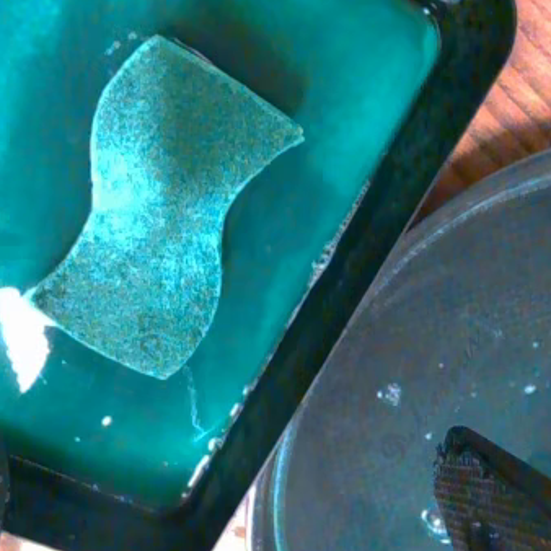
Q: how far are the fingertips from the green sponge @ (x=155, y=251)?
A. 13.3 cm
B. 30.7 cm
C. 8.8 cm
D. 20.2 cm
Answer: A.
